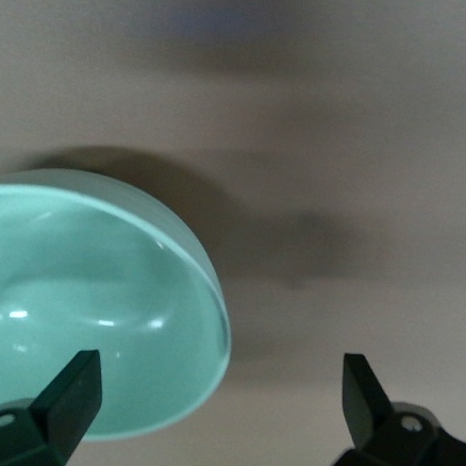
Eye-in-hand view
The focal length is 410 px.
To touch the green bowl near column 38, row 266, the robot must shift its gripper 9.1 centimetres to the left, 3.0 centimetres up and 3.7 centimetres forward.
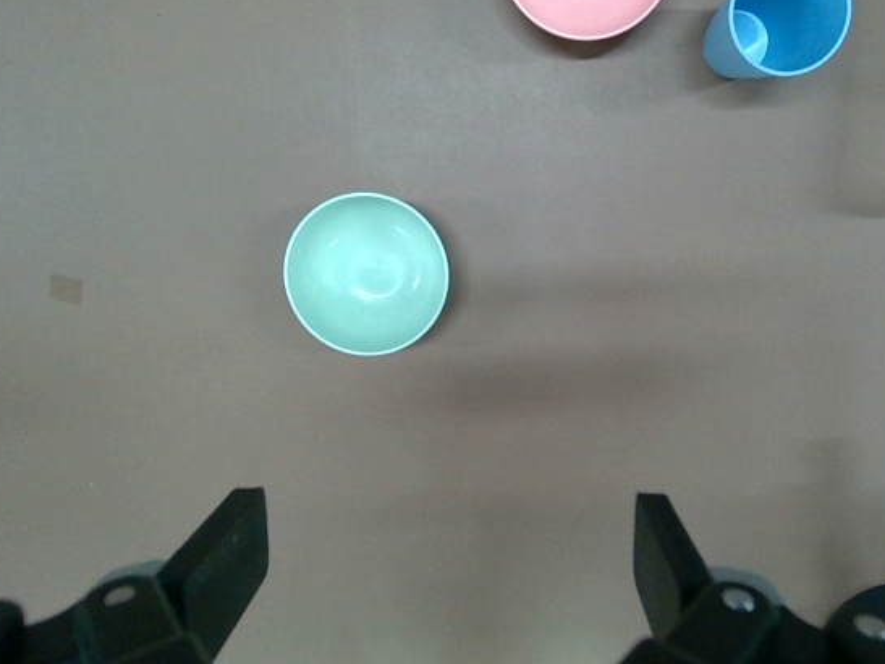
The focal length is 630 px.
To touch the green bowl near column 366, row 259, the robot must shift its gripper 10.2 centimetres to the left, 3.0 centimetres up and 40.2 centimetres forward.
